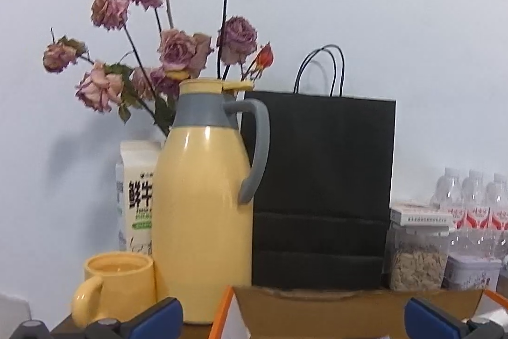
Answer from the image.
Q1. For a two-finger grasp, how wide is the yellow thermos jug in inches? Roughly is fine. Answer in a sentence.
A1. The physical width of the yellow thermos jug comes out to 5 inches.

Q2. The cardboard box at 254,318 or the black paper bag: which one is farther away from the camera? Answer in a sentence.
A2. Comparing the cardboard box at 254,318 with the black paper bag, the object at greater depth is the black paper bag.

